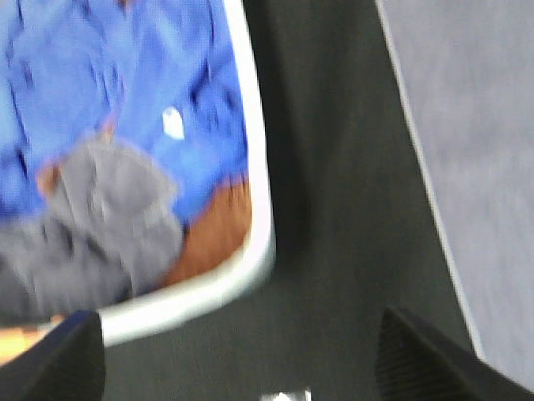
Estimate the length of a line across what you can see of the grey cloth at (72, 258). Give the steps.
Physical size ~ 16.6 cm
Endpoints: (14, 316), (161, 171)
Size in the image = sqrt((161 - 14)**2 + (316 - 171)**2) = 206 px
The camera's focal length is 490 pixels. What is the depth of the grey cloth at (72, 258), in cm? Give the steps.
Distance = focal length * physical size / size in the image = 490 * 16.6 / 206 = 39.5 cm
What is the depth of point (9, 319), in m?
0.39
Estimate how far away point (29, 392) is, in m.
0.08
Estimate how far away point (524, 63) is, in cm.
44.8
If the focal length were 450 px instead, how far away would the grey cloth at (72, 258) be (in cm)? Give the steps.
Distance = focal length * physical size / size in the image = 450 * 16.6 / 206 = 36.3 cm
